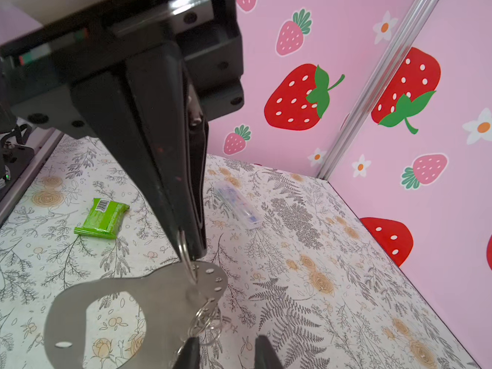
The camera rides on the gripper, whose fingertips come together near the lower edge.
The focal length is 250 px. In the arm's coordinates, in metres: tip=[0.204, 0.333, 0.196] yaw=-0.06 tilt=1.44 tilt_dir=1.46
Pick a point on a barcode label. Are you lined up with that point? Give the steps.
Barcode label: at (103, 205)
Where the gripper would land if lowered vertically: below the image
Error right in the image ~ -0.131 m
Error up in the image ~ 0.267 m
Image right, in the arm's axes = (cos(yaw), sin(yaw)) = (cos(-0.06), sin(-0.06)) = (0.998, -0.060)
Image up, in the arm's axes = (-sin(yaw), cos(yaw)) = (0.060, 0.998)
Move = error right * image right + error up * image up = -0.131 * (0.998, -0.060) + 0.267 * (0.060, 0.998) = (-0.115, 0.274) m
Target = tip + move = (0.204, 0.333) + (-0.115, 0.274) = (0.089, 0.607) m
Distance to move = sqrt((-0.115)**2 + 0.274**2) = 0.297 m
Lined up (within 0.02 m)? 0.297 >= 0.02, so no
